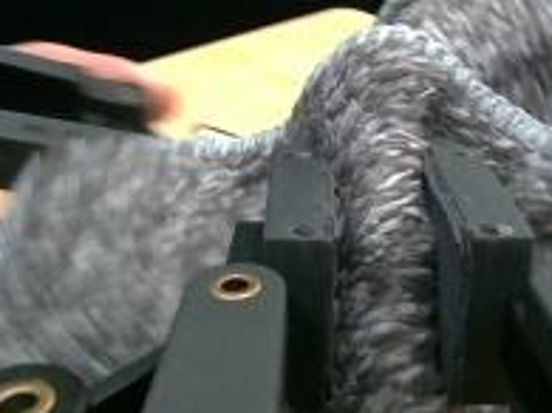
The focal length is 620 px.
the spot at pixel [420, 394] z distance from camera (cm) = 9
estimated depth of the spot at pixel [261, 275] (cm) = 7
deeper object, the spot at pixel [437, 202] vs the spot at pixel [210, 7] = spot at pixel [210, 7]
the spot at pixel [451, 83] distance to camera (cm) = 10
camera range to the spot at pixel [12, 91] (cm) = 16
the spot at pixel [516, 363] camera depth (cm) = 7
